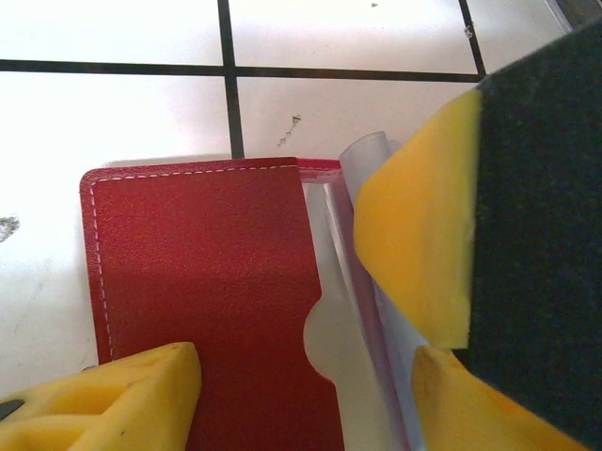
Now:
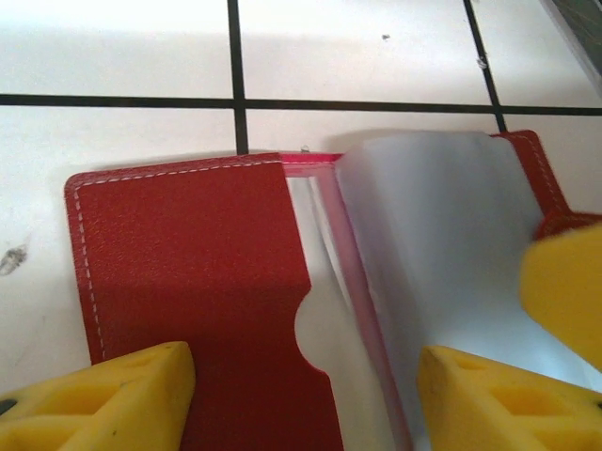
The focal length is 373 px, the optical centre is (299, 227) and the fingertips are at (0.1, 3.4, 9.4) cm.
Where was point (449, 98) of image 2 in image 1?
[438, 66]
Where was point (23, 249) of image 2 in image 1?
[15, 217]
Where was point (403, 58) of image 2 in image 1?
[391, 26]
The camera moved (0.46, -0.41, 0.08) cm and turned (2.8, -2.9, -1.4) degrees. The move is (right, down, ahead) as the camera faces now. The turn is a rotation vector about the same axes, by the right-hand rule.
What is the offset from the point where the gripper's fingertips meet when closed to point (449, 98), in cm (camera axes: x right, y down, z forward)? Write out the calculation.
In image 1: (438, 66)
Lens distortion: small
Corrected for the turn = (438, 66) rotated by (-2.8, 2.9, 1.4) degrees = (461, 88)
Shift in x = 461 − 449 = 12 px
Pixels from centre = 461 − 299 = 162 px
Depth = (focal length × move right − pixels from centre × move ahead) / shift = (373 × 0.46 − 162 × 0.08) / 12 = (171.58 − 12.96) / 12 = 158.62 / 12 = 13.2 cm
Right of the camera = (x − centre x) × depth / focal length = (449 − 299) × 13.2 / 373 = 5.3 cm
Down from the camera = (y − centre y) × depth / focal length = (98 − 227) × 13.2 / 373 = -4.6 cm
From the fingertips = (right, down, depth) − fingertips = (5.3, -4.6, 13.2) − (0.1, 3.4, 9.4) = (5.2, -8.0, 3.8) cm
Between the fingers? no
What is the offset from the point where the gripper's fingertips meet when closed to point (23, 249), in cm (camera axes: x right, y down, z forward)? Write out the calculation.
In image 1: (15, 217)
Lens distortion: small
Corrected for the turn = (15, 217) rotated by (-2.8, 2.9, 1.4) degrees = (44, 229)
Shift in x = 44 − 23 = 21 px
Pixels from centre = 44 − 299 = -255 px
Depth = (focal length × move right − pixels from centre × move ahead) / shift = (373 × 0.46 − (-255) × 0.08) / 21 = (171.58 − (-20.4)) / 21 = 191.98 / 21 = 9.1 cm
Right of the camera = (x − centre x) × depth / focal length = (23 − 299) × 9.1 / 373 = -6.7 cm
Down from the camera = (y − centre y) × depth / focal length = (249 − 227) × 9.1 / 373 = 0.5 cm
From the fingertips = (right, down, depth) − fingertips = (-6.7, 0.5, 9.1) − (0.1, 3.4, 9.4) = (-6.8, -2.9, -0.3) cm
Between the fingers? no
